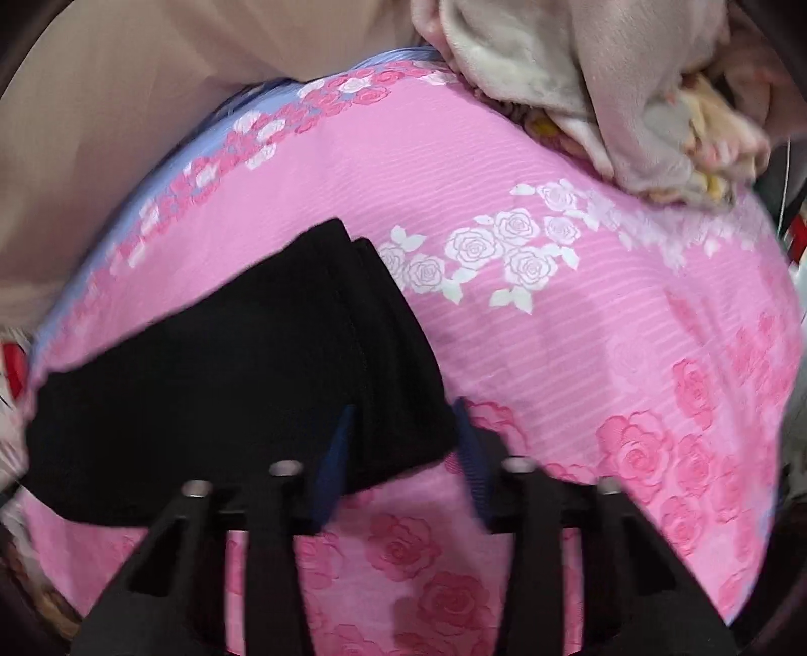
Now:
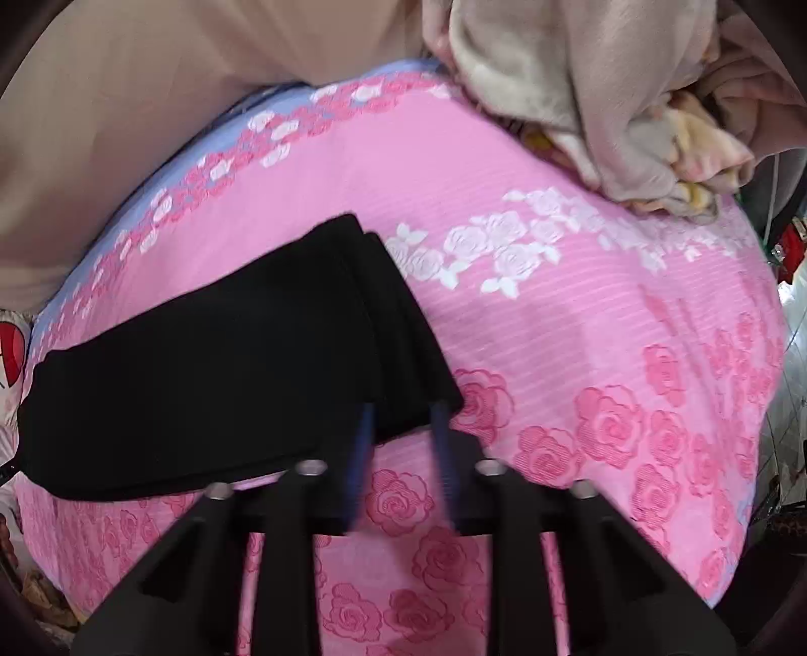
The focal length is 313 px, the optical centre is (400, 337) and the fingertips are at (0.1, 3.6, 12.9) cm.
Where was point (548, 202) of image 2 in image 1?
[561, 195]
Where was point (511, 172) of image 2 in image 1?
[517, 163]
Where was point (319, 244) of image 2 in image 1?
[302, 255]
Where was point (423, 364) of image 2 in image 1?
[418, 390]
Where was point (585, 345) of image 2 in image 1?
[608, 367]
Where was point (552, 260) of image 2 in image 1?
[570, 264]
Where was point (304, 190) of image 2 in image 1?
[290, 193]
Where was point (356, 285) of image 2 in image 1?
[346, 301]
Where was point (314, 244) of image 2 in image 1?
[298, 255]
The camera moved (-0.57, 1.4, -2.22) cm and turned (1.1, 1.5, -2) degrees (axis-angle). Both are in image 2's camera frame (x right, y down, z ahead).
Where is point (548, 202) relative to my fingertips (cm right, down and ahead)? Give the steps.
Same point in image 1: (561, 195)
Lens distortion: too large to triangulate
Estimated depth ≈ 18.3 cm
Right of the camera ≈ 10.2 cm
Down from the camera ≈ -9.3 cm
From the fingertips = (right, down, depth) - fingertips = (10.2, -9.3, 18.3) - (0.1, 3.6, 12.9) = (10.1, -12.9, 5.4) cm
Between the fingers? no
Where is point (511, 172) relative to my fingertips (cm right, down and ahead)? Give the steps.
Same point in image 1: (517, 163)
Lens distortion: too large to triangulate
Estimated depth ≈ 20.0 cm
Right of the camera ≈ 8.3 cm
Down from the camera ≈ -12.3 cm
From the fingertips = (right, down, depth) - fingertips = (8.3, -12.3, 20.0) - (0.1, 3.6, 12.9) = (8.2, -15.9, 7.1) cm
Between the fingers? no
